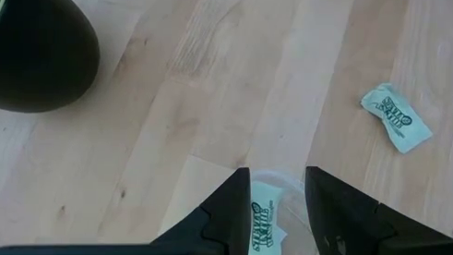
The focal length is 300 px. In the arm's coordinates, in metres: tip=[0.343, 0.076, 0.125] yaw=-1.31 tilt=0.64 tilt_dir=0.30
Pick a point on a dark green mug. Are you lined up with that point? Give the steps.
Dark green mug: pixel (25, 50)
Spot straight below the gripper: (267, 194)
Error right in the picture ≈ -0.153 m
Error up in the picture ≈ 0.086 m
Picture right, in the arm's axes = (cos(yaw), sin(yaw)) = (cos(-1.31), sin(-1.31)) = (0.258, -0.966)
Picture up, in the arm's axes = (-sin(yaw), cos(yaw)) = (0.966, 0.258)
Move = error right × picture right + error up × picture up = -0.153 × (0.258, -0.966) + 0.086 × (0.966, 0.258) = (0.044, 0.170) m
New position = tip + move = (0.343, 0.076) + (0.044, 0.170) = (0.387, 0.246) m
Length of the move = √(0.044² + 0.170²) = 0.176 m
Lined up (within 0.02 m)? 0.176 ≥ 0.02, so no
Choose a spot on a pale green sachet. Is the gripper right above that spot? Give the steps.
Pale green sachet: pixel (384, 102)
Spot straight below the gripper: (267, 194)
Error right in the picture ≈ 0.097 m
Error up in the picture ≈ 0.074 m
Picture right, in the arm's axes = (cos(yaw), sin(yaw)) = (cos(-1.31), sin(-1.31)) = (0.258, -0.966)
Picture up, in the arm's axes = (-sin(yaw), cos(yaw)) = (0.966, 0.258)
Move = error right × picture right + error up × picture up = 0.097 × (0.258, -0.966) + 0.074 × (0.966, 0.258) = (0.097, -0.075) m
New position = tip + move = (0.343, 0.076) + (0.097, -0.075) = (0.440, 0.001) m
Length of the move = √(0.097² + (-0.075)²) = 0.123 m
Lined up (within 0.02 m)? 0.123 ≥ 0.02, so no
